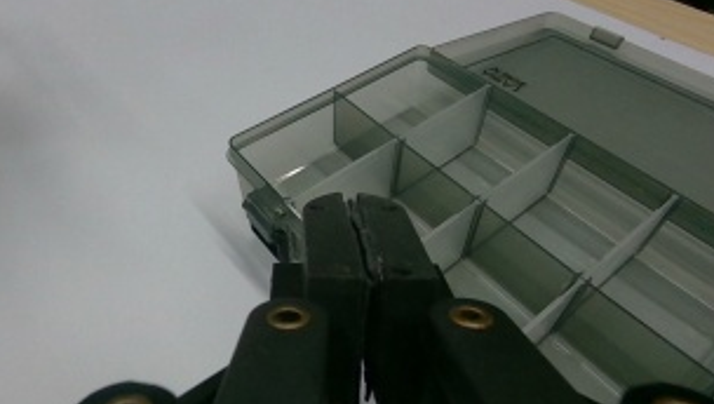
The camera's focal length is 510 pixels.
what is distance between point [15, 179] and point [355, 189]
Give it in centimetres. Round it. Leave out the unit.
19

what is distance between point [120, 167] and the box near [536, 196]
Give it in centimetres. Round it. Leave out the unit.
22

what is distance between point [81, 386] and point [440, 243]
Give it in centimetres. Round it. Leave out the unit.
16

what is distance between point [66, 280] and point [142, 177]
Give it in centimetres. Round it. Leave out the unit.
7

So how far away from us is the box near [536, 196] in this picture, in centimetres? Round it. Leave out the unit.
26

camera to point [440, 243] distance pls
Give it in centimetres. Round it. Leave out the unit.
21

